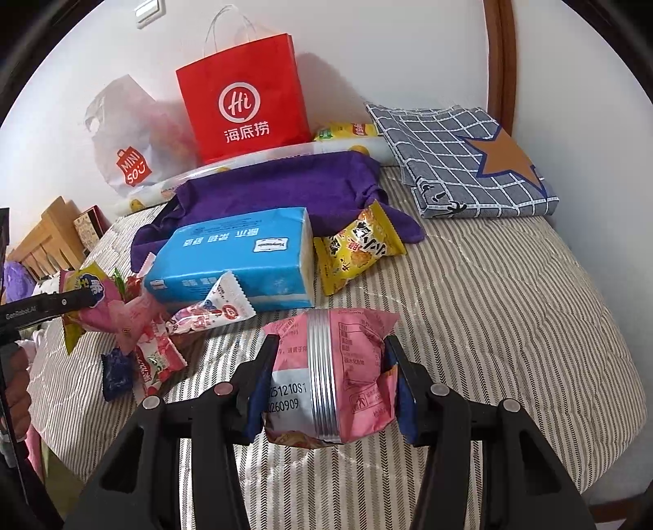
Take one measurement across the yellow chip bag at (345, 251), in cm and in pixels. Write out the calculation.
Real size ≈ 8.0 cm
Opposite edges: (318, 267), (392, 226)
Size in the image = √((392 − 318)² + (267 − 226)²) = 85 px
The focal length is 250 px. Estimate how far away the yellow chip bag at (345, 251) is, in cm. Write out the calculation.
Depth = focal length × real size / size in the image = 250 × 8.0 / 85 = 23.5 cm
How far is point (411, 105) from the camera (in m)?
0.463
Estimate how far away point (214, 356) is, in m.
0.190
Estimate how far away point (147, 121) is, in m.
0.337
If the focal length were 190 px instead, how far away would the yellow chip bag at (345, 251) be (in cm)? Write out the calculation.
Depth = focal length × real size / size in the image = 190 × 8.0 / 85 = 17.9 cm
